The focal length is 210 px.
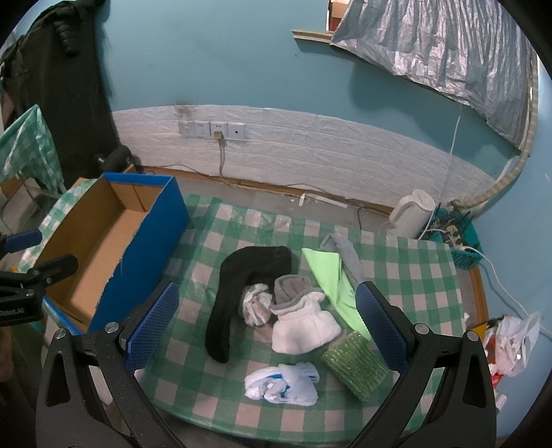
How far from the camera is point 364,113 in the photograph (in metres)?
0.66

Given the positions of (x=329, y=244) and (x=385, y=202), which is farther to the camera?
(x=385, y=202)

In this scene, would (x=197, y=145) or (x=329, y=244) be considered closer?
(x=329, y=244)

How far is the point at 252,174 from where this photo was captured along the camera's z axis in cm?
101.4

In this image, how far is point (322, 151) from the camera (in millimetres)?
834

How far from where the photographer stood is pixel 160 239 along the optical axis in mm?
338

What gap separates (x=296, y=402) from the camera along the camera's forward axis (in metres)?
0.20

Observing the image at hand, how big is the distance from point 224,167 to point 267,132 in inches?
12.03

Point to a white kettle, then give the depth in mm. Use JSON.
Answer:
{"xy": [412, 210], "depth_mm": 698}

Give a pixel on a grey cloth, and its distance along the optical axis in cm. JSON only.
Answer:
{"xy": [345, 252], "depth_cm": 35.4}

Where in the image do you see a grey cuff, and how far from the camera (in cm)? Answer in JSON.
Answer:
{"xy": [304, 321], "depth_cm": 26.5}

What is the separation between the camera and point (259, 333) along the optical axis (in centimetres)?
29.8

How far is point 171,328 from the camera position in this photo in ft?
0.90

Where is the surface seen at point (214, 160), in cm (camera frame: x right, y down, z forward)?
(-25.7, -31.1, 99.9)

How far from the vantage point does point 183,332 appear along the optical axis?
27.6 centimetres

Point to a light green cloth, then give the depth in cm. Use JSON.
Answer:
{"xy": [328, 279], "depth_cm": 35.0}

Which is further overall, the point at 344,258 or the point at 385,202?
the point at 385,202

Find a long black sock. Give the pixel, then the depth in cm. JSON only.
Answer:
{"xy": [238, 293], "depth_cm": 28.8}

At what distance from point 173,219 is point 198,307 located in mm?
166

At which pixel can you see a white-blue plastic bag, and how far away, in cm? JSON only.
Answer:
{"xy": [283, 379], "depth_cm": 22.0}

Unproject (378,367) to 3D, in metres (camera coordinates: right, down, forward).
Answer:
(0.176, 0.227, 0.244)

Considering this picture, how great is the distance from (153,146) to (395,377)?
1329 mm

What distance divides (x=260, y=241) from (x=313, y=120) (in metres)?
0.58
